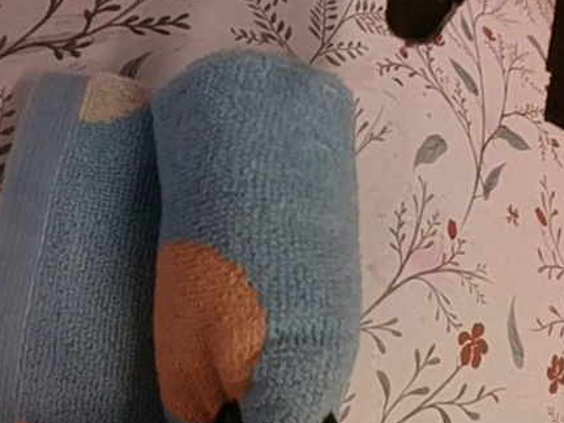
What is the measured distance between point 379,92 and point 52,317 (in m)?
0.150

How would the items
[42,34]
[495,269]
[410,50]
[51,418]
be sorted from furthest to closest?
[410,50], [495,269], [42,34], [51,418]

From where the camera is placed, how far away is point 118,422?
0.093 m

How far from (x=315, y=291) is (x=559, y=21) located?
10.4 centimetres

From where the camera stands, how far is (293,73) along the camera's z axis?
0.304ft

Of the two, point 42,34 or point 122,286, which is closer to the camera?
point 122,286

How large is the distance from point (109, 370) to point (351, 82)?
14.0cm

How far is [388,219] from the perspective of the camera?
16.2 centimetres

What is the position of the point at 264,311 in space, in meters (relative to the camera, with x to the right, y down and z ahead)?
(-0.003, 0.018, 0.081)

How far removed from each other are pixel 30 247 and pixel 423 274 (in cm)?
13.2

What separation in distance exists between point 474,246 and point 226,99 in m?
0.134

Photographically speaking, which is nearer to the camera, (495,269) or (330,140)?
(330,140)

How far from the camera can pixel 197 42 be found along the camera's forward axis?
15.3 cm

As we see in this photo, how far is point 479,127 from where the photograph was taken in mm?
203

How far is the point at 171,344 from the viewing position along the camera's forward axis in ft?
0.296

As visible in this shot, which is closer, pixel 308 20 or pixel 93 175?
pixel 93 175

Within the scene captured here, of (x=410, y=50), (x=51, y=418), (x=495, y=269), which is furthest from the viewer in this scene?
(x=410, y=50)

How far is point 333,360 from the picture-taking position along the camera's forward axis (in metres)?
0.083

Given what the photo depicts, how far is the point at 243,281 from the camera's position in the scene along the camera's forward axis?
8.2 centimetres

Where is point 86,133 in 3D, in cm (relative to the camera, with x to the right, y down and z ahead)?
(-5.1, -2.0, 10.7)

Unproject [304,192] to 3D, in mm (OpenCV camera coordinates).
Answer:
(5, -4, 89)

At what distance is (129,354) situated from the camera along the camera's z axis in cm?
9.9

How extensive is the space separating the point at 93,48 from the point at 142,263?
0.081m
